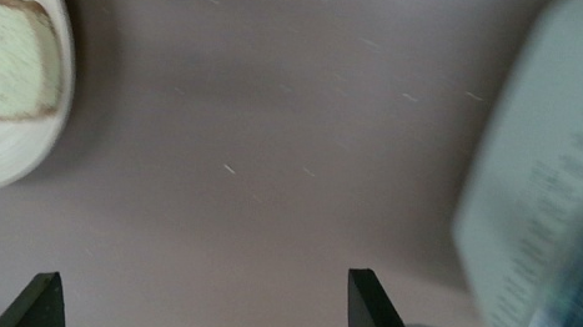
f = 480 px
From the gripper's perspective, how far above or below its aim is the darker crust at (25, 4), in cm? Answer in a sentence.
From the hand camera's perspective, the darker crust at (25, 4) is offset from the gripper centerline by 11.5 centimeters up.
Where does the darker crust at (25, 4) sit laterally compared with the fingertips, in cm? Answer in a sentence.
The horizontal offset in the image from the tool tip to the darker crust at (25, 4) is 16.8 centimeters to the left.
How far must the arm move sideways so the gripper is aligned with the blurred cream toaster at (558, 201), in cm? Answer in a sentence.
Taken left-right from the claw, the blurred cream toaster at (558, 201) is located 17.7 centimeters to the right.
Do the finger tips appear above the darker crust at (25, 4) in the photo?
No.
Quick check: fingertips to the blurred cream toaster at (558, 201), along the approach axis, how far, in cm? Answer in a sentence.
Looking down the gripper's axis, the fingertips are behind the blurred cream toaster at (558, 201) by 8.2 centimeters.
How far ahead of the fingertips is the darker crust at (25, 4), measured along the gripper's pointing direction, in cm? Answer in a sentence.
Depth-wise, along the approach, the darker crust at (25, 4) lies in front of the fingers by 26.5 centimeters.
